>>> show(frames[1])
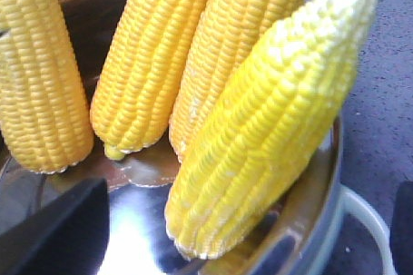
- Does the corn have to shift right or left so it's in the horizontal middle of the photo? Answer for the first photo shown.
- left
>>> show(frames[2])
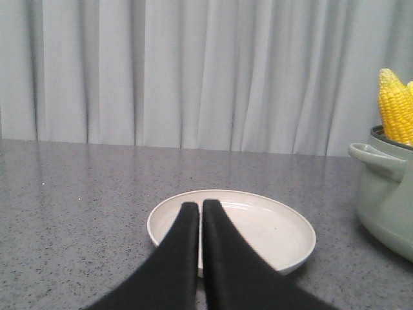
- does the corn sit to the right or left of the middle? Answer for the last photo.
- right
